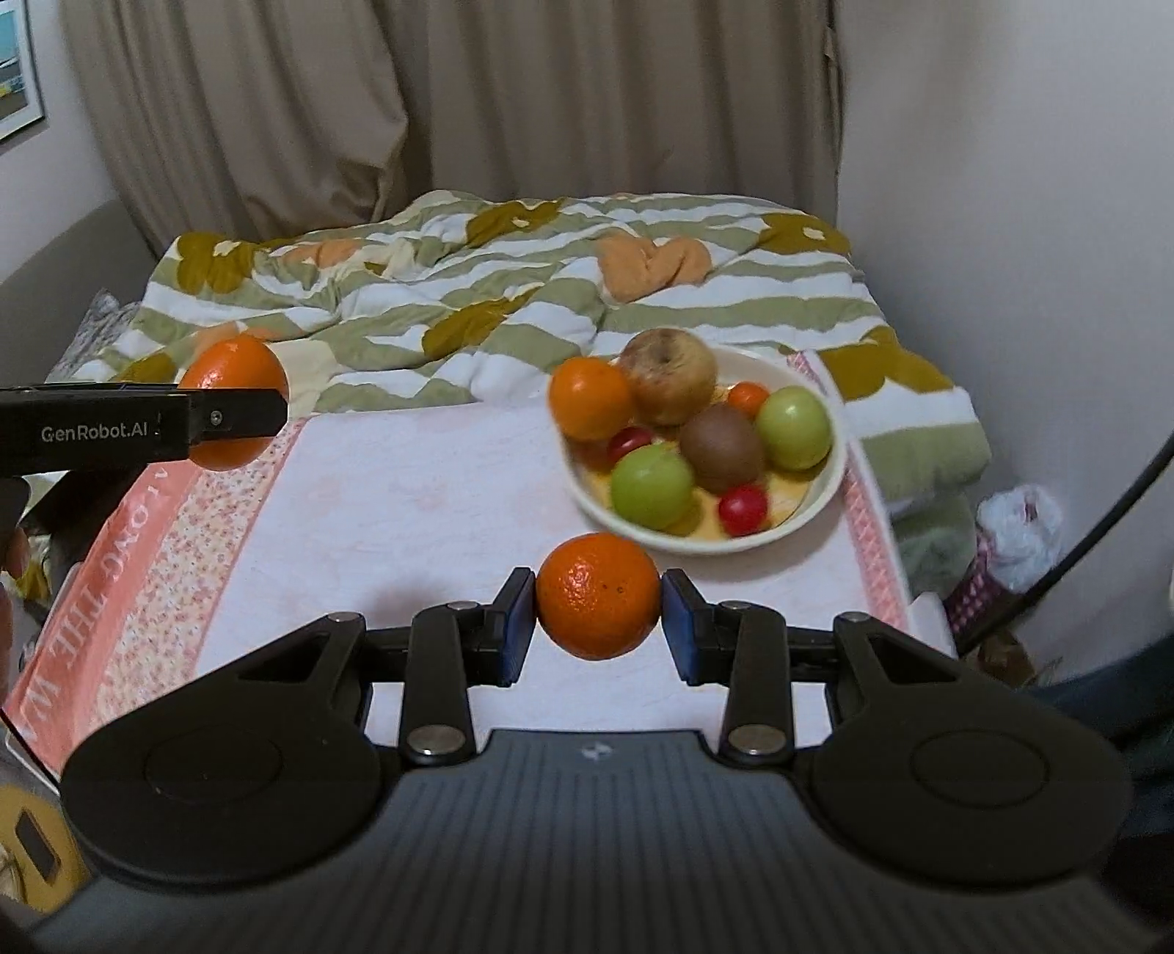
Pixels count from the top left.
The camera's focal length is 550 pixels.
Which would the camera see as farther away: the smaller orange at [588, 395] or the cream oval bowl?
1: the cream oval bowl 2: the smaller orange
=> 1
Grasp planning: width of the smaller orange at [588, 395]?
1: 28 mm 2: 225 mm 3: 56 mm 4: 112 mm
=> 3
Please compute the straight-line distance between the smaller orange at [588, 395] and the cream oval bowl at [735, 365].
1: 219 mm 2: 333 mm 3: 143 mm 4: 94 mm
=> 3
